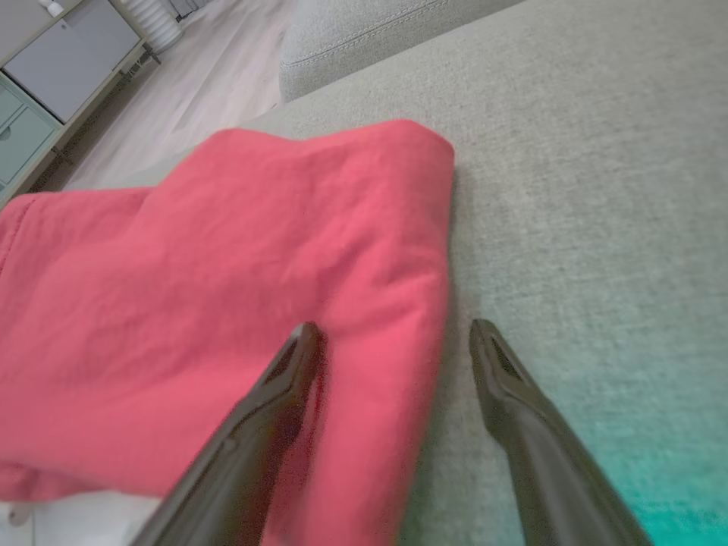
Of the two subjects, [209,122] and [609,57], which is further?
[209,122]

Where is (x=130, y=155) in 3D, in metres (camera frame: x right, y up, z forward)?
(-1.031, 0.520, 1.747)

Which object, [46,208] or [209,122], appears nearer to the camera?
[46,208]

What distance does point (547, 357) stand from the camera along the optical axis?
0.270 feet

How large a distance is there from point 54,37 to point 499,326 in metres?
2.814

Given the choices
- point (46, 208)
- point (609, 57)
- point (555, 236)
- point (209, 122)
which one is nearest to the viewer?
point (555, 236)

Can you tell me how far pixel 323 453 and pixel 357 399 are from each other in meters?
0.014

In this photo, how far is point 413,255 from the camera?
0.093 metres

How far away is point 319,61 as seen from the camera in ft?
1.451

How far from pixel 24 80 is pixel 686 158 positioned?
2601 mm

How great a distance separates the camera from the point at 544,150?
119 millimetres

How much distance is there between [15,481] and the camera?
107 mm

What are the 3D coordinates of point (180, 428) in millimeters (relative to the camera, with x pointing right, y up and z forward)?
(-46, -39, 93)

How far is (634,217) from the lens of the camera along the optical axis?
0.092 m

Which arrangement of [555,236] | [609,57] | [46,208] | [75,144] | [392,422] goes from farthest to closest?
[75,144]
[46,208]
[609,57]
[555,236]
[392,422]

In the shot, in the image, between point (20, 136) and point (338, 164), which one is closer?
point (338, 164)

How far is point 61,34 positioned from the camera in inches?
81.58

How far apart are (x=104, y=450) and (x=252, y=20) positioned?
2.642 metres

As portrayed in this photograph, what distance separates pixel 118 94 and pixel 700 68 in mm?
3354

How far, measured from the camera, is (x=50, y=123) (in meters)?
1.948

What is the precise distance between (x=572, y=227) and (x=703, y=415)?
0.053 m

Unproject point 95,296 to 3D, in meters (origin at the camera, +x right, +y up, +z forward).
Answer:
(-0.085, -0.008, 0.123)

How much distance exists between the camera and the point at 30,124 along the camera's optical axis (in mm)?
1867
